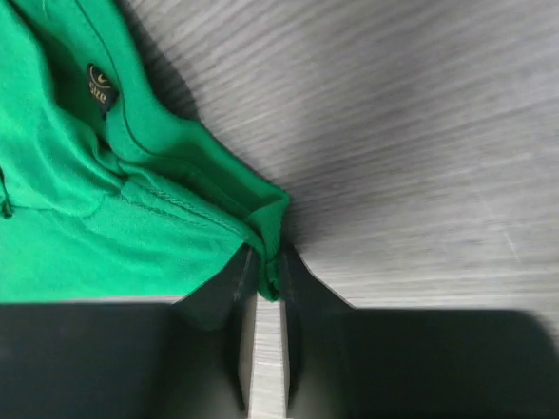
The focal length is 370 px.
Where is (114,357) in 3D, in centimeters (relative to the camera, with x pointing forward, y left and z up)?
(3.2, 1.4, -1.3)

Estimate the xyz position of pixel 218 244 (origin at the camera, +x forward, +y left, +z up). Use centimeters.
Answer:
(15.6, 2.6, -1.5)

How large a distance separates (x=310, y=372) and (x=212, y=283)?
0.161ft

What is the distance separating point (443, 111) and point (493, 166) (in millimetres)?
20

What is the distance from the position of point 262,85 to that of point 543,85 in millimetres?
70

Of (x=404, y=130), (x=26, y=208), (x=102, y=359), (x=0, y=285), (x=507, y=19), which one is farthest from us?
(x=0, y=285)

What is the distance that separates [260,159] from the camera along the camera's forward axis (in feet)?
0.419

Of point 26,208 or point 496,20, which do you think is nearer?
point 496,20

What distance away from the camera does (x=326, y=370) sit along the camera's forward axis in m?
0.046

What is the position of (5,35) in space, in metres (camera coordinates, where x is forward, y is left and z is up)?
(0.132, 0.100, 0.063)

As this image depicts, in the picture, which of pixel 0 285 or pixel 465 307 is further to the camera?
pixel 0 285

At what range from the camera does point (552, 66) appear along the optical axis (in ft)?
0.262

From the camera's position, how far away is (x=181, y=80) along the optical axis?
0.121m

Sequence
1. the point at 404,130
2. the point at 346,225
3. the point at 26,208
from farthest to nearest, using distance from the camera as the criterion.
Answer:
1. the point at 26,208
2. the point at 346,225
3. the point at 404,130

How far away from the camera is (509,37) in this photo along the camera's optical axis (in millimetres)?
80

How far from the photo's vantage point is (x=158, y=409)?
3.6 centimetres

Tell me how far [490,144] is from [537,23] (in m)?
0.029

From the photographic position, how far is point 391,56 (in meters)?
0.091

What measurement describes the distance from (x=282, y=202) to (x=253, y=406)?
0.212 meters

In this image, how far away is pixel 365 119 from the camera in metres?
0.104

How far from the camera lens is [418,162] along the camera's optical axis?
105 millimetres

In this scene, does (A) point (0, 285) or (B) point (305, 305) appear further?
(A) point (0, 285)

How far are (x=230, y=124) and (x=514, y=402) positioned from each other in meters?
0.109
